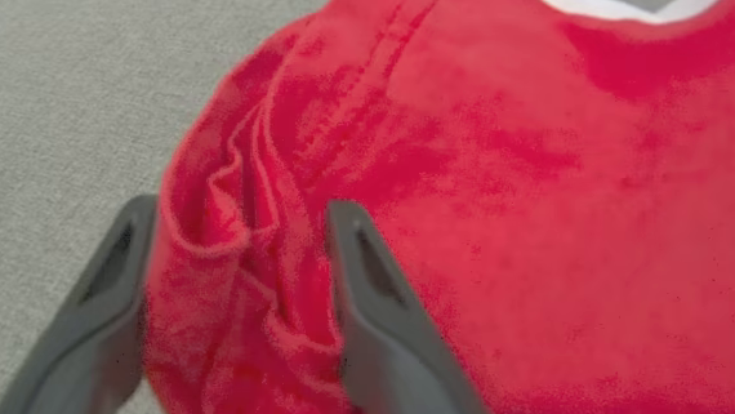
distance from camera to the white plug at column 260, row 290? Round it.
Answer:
not in the image
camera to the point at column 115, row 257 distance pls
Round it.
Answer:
9 cm
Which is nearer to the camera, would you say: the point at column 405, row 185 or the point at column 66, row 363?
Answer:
the point at column 66, row 363
